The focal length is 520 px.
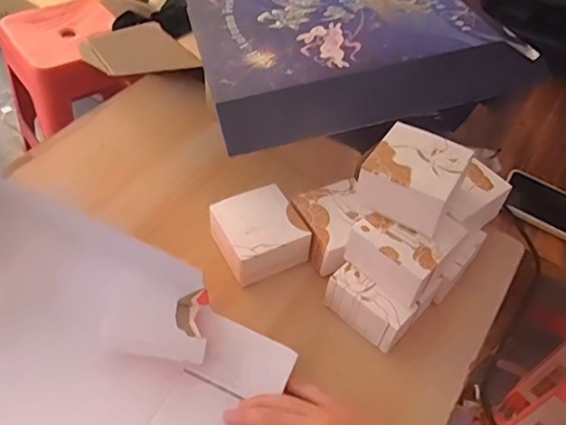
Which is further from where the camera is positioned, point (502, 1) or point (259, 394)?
point (502, 1)

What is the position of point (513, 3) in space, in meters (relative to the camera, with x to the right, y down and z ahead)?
(0.449, -0.408, 1.010)

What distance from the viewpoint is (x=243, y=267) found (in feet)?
1.91

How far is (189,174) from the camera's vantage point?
70.4cm

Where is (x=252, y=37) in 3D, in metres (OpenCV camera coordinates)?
(-0.040, -0.229, 0.678)

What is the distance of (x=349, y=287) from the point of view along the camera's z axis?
1.734 feet

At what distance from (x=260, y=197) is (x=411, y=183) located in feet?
0.58

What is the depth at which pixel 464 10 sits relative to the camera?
2.243 feet

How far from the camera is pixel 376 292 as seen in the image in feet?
1.71

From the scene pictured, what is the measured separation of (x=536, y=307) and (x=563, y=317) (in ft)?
0.20

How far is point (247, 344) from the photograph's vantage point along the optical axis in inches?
20.27

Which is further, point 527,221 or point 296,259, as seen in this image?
point 527,221

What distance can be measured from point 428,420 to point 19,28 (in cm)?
130.1

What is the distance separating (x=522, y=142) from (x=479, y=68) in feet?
0.77

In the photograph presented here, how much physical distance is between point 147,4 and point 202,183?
1.04 m

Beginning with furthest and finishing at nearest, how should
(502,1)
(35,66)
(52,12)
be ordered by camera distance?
(52,12) > (35,66) > (502,1)

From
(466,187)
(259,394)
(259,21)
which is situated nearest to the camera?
(259,394)

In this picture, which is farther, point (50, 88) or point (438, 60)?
point (50, 88)

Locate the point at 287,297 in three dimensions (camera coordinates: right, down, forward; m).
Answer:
(0.006, 0.095, 0.578)

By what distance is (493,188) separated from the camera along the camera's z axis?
0.55 meters

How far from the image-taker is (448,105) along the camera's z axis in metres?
0.65

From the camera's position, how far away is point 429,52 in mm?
616

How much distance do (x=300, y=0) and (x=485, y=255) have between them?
44.0 cm
